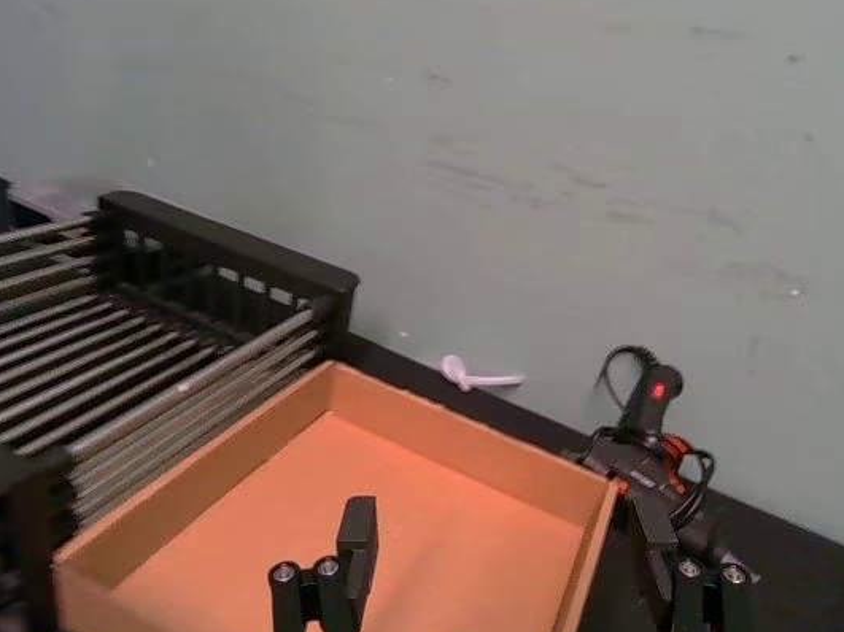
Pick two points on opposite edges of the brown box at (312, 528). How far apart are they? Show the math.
Real size ≈ 26.9 cm
Edges: (56, 575), (596, 476)
Size in pixels = sqrt((596 - 56)^2 + (575 - 476)^2) = 549 px
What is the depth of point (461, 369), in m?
0.500
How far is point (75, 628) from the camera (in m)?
0.258
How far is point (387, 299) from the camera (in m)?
0.526
